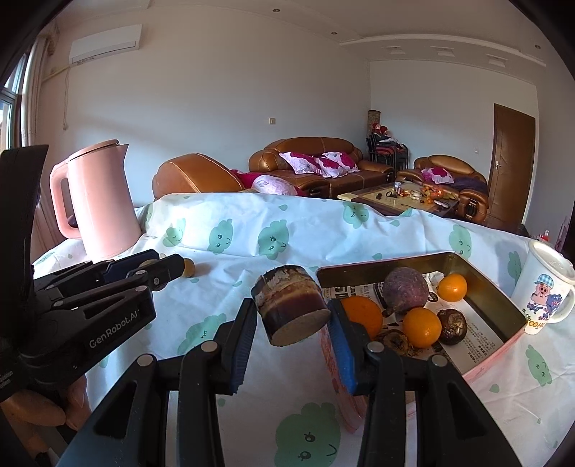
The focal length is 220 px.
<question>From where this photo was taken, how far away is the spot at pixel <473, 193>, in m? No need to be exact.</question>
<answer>About 2.22 m.</answer>
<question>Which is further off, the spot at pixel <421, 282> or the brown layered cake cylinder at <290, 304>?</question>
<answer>The spot at pixel <421, 282>.</answer>
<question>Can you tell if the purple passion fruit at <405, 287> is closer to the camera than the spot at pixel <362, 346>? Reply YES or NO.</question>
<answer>NO.</answer>
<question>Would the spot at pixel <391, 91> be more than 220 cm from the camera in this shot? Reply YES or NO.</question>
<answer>YES.</answer>
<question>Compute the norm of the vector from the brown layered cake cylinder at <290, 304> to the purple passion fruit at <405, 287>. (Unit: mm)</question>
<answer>About 140 mm.</answer>
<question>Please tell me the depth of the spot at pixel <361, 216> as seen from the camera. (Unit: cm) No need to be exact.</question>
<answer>About 31 cm.</answer>
